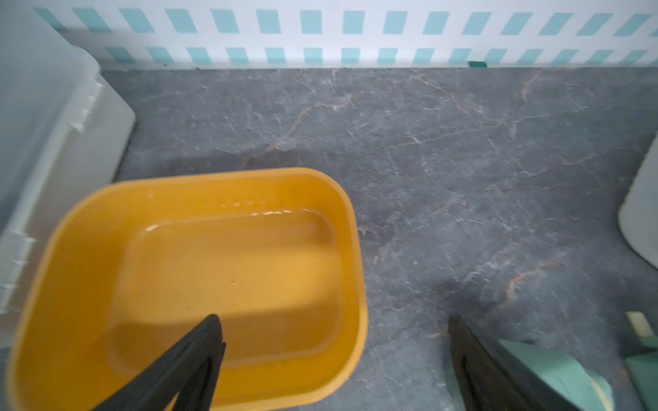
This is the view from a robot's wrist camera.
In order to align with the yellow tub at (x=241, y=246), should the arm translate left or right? Left
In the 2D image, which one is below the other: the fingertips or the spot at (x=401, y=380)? The spot at (x=401, y=380)
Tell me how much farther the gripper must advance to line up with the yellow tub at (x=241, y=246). About 136 mm
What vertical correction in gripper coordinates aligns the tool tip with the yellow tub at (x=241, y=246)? Down 64 mm
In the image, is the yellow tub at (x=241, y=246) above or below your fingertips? Above
